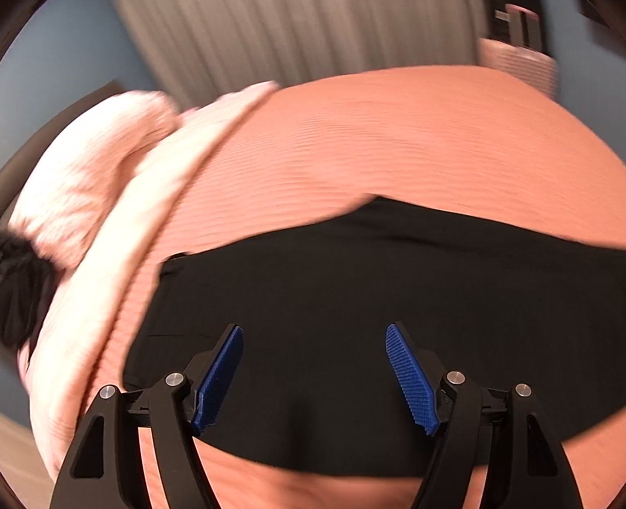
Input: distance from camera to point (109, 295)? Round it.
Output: ~32 cm
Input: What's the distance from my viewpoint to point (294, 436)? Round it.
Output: ~17 cm
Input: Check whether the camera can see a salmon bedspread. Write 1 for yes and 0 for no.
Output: 1
